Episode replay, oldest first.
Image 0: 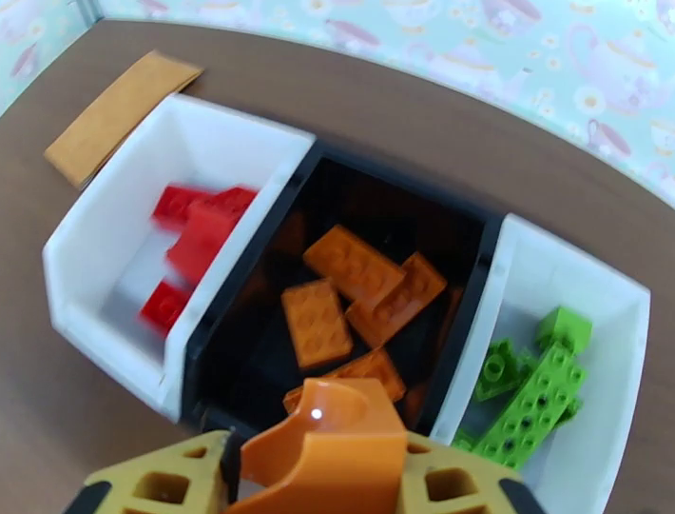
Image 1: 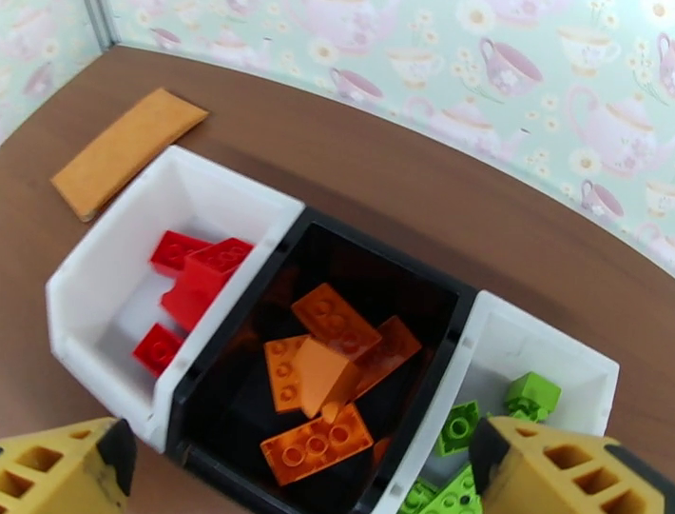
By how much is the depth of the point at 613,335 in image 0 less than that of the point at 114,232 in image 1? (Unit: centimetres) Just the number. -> 4.2
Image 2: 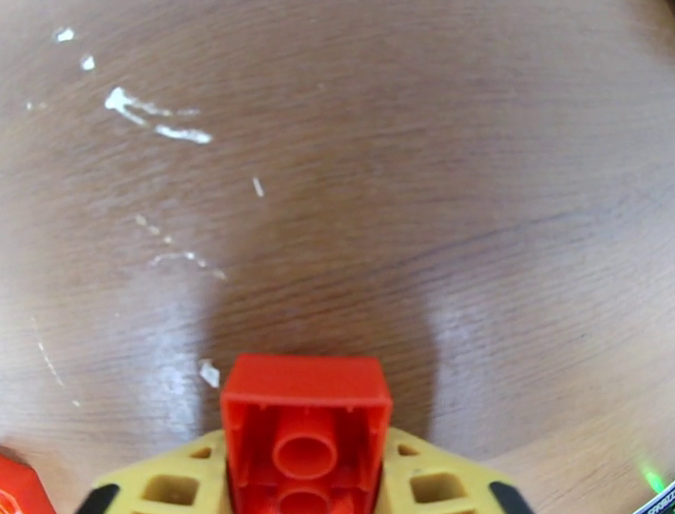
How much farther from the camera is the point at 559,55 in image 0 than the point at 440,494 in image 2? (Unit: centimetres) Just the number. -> 23.3
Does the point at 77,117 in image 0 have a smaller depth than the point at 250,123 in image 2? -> No
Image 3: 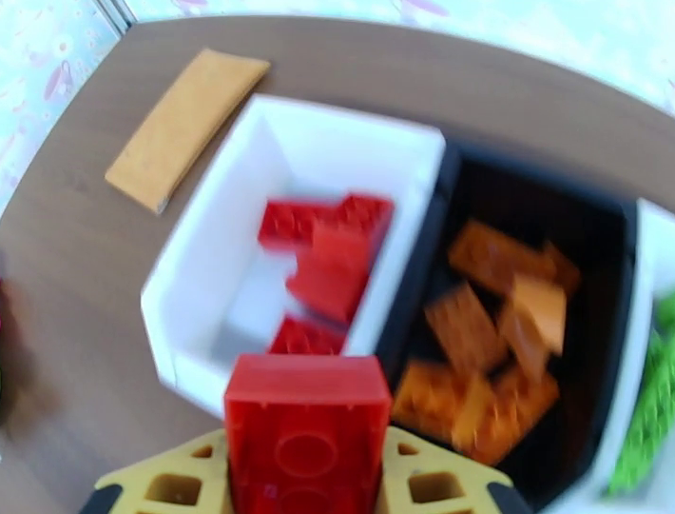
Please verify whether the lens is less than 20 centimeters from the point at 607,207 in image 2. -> Yes
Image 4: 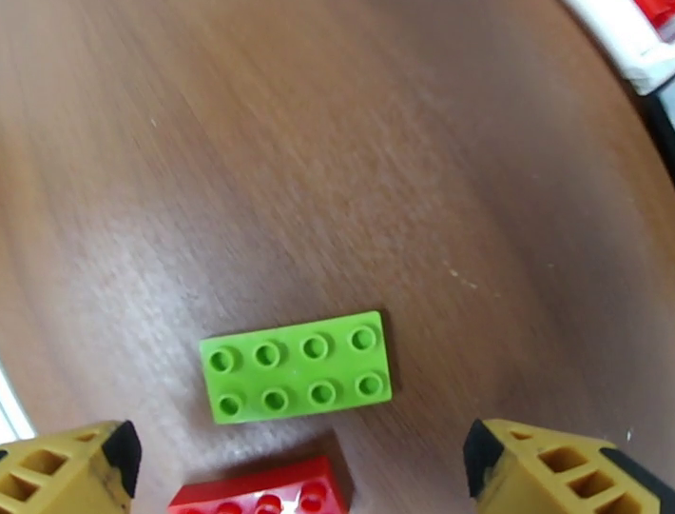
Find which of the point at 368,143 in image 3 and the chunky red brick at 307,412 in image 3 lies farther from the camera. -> point at 368,143 in image 3
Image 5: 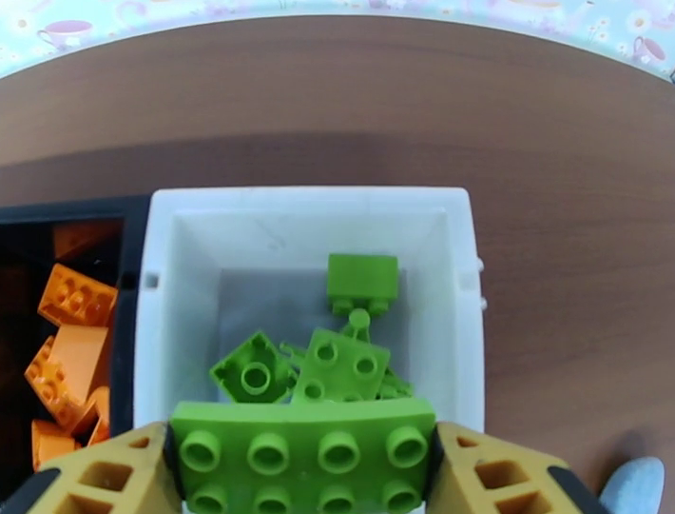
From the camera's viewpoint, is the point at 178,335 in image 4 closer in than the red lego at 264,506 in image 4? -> No
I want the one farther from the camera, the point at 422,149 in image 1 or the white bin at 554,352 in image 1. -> point at 422,149 in image 1
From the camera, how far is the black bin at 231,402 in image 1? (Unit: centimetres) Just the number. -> 25.7
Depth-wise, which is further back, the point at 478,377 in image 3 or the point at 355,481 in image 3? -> point at 478,377 in image 3
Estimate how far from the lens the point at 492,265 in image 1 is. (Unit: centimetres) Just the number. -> 32.8
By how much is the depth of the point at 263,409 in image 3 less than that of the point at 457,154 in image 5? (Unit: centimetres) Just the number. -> 17.0
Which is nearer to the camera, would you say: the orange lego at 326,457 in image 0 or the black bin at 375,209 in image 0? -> orange lego
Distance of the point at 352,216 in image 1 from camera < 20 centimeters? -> No
